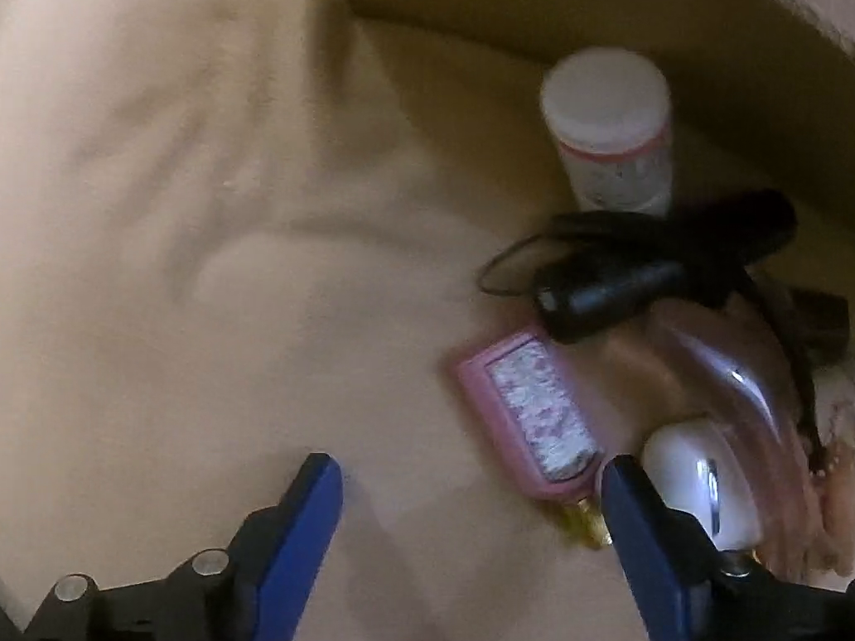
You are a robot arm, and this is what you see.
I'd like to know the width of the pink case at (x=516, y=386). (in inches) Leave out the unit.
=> 0.8
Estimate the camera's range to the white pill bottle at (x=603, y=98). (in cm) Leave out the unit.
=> 8.7
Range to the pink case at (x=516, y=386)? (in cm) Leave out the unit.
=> 11.5
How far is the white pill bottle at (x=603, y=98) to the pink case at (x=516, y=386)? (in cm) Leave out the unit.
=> 6.5
